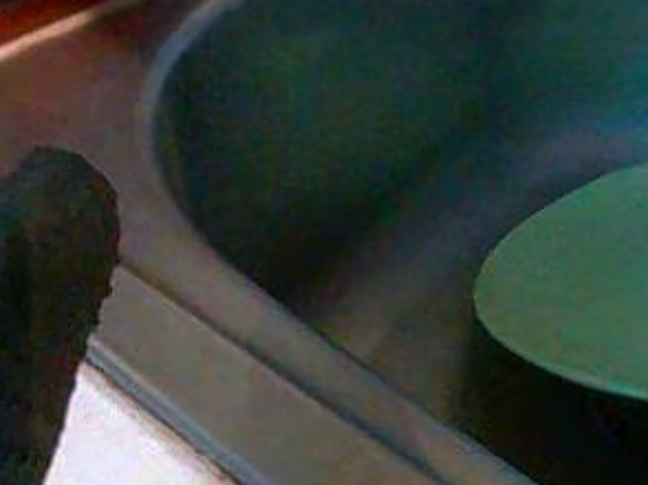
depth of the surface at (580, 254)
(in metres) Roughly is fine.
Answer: 0.42 metres
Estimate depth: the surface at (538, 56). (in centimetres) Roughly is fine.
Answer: 45 centimetres
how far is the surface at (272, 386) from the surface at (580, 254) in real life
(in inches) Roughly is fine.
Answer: 12 inches
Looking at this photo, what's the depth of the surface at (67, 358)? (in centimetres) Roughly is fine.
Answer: 9 centimetres
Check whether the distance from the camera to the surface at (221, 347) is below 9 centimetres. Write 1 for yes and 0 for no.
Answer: 0
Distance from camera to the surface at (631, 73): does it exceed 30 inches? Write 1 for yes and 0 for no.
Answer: 0
